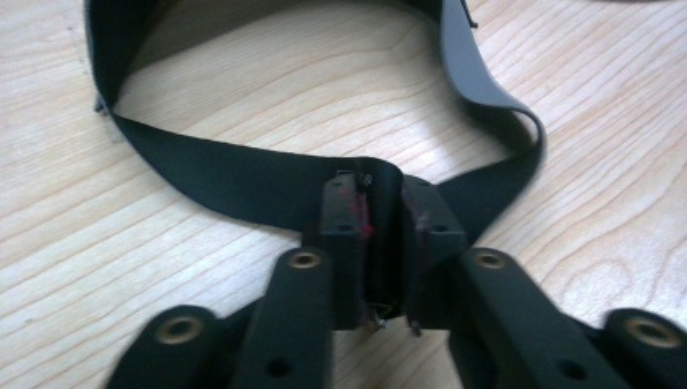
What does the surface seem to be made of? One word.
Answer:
Wood
What's the depth to the point at pixel (477, 65) in centimeters? Number only.
Answer:
14
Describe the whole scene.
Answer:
A black gripper reaches in from the bottom of the view and pinches a dark band between its jaws. The band curves away in a loop, with a grey side showing on the right. Everything sits over a pale surface with a wood-grain pattern.
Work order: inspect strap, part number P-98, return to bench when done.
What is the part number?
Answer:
The part number is P-98.
Tell me which of the spot at pixel (250, 38) and the spot at pixel (494, 158) is more distant from the lens.
Answer:
spot at pixel (250, 38)
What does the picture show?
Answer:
A black robotic gripper is holding a dark strap that loops over a light wood-grain surface.
For this photo, is the spot at pixel (566, 123) or the spot at pixel (454, 183) closer to the camera?
Answer:
spot at pixel (454, 183)
